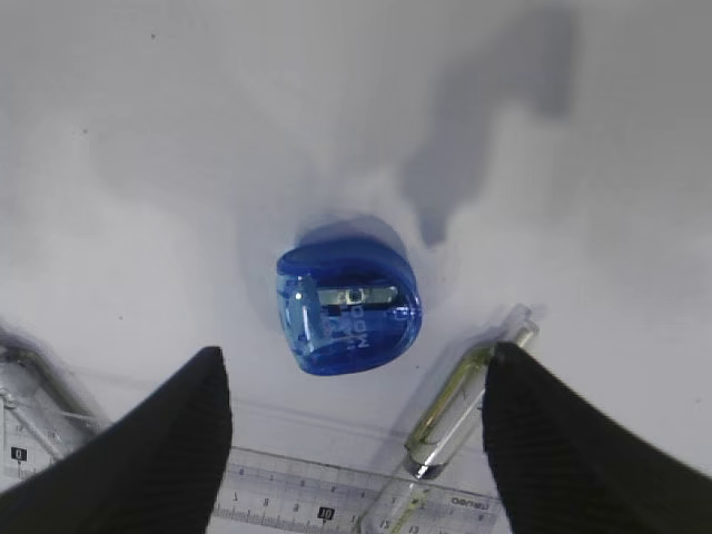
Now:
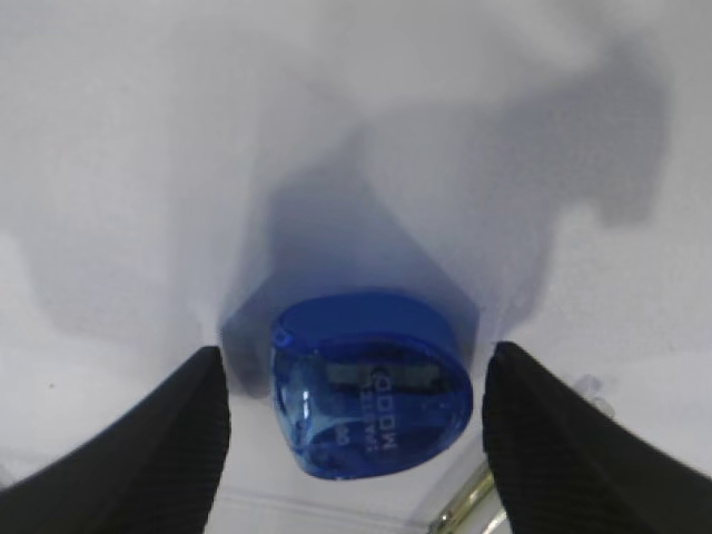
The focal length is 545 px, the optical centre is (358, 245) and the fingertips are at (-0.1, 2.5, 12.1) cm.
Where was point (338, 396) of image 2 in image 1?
[326, 313]
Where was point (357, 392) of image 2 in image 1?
[339, 310]
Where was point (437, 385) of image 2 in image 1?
[396, 301]
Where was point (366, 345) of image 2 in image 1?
[345, 270]
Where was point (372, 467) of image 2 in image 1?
[352, 366]
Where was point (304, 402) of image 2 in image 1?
[303, 318]
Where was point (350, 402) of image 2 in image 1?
[335, 318]
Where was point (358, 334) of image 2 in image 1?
[339, 263]
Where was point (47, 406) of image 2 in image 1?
[116, 334]
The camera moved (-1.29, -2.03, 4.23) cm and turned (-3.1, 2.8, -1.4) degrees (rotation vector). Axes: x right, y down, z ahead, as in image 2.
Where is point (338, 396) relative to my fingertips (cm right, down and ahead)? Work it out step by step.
Same point in image 1: (326, 313)
Lens distortion: small
Corrected for the turn = (326, 313) rotated by (3.1, -2.8, 1.4) degrees = (298, 282)
Disparity in y = 282 − 396 = -114 px
Pixels from centre = 282 − 245 = 37 px
Depth = (focal length × move down − pixels from centre × move ahead) / disparity = (545 × (-2.03) − 37 × 4.23) / (-114) = (-1106.35 − 156.51) / (-114) = -1262.86 / (-114) = 11.1 cm
Right of the camera = (x − centre x) × depth / focal length = (338 − 358) × 11.1 / 545 = -0.4 cm
Down from the camera = (y − centre y) × depth / focal length = (396 − 245) × 11.1 / 545 = 3.1 cm
Offset = (right, down, depth) − fingertips = (-0.4, 3.1, 11.1) − (-0.1, 2.5, 12.1) = (-0.3, 0.6, -1.0) cm
Between the fingers? yes
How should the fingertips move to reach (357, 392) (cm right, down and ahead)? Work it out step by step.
Same point in image 1: (339, 310)
Lens distortion: small
Corrected for the turn = (339, 310) rotated by (3.1, -2.8, 1.4) degrees = (311, 280)
Disparity in y = 280 − 392 = -112 px
Pixels from centre = 280 − 245 = 35 px
Depth = (focal length × move down − pixels from centre × move ahead) / disparity = (545 × (-2.03) − 35 × 4.23) / (-112) = (-1106.35 − 148.05) / (-112) = -1254.4 / (-112) = 11.2 cm
Right of the camera = (x − centre x) × depth / focal length = (357 − 358) × 11.2 / 545 = 0.0 cm
Down from the camera = (y − centre y) × depth / focal length = (392 − 245) × 11.2 / 545 = 3.0 cm
Offset = (right, down, depth) − fingertips = (0.0, 3.0, 11.2) − (-0.1, 2.5, 12.1) = (0.1, 0.5, -0.9) cm
Between the fingers? yes
